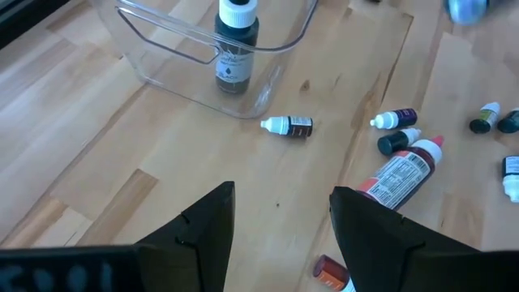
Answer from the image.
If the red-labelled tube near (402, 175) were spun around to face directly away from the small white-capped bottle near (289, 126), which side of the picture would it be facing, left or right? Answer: Right
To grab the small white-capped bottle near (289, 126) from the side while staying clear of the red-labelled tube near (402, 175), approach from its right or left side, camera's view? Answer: Left
